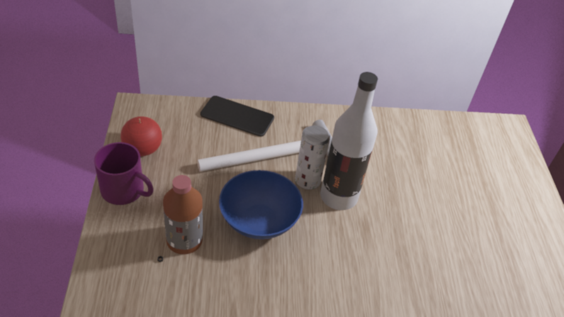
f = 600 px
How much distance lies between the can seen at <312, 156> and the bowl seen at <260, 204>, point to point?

14 centimeters

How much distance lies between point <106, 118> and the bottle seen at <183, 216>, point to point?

143 centimeters

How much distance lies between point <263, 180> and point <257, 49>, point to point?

58 centimeters

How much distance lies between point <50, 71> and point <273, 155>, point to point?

158 centimeters

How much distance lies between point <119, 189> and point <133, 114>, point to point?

25 centimeters

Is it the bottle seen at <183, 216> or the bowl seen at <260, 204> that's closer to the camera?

the bottle

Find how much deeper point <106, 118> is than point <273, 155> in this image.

107 centimeters

